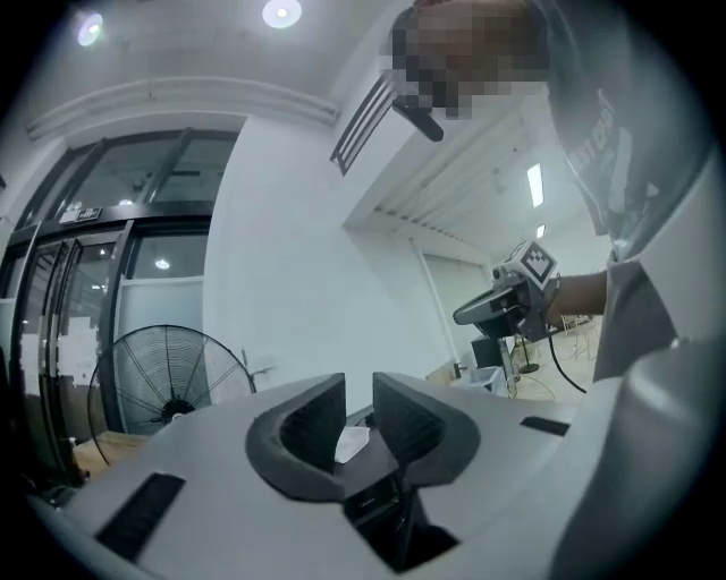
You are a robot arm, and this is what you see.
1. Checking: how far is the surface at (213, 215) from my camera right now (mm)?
1012 mm, roughly.
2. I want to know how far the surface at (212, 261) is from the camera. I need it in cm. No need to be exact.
Its depth is about 92 cm.
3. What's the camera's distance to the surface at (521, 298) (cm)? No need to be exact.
Roughly 21 cm from the viewpoint.
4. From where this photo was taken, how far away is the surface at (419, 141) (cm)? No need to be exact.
97 cm from the camera.
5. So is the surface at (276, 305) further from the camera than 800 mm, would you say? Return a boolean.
true
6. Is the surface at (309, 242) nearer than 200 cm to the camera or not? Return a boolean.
true
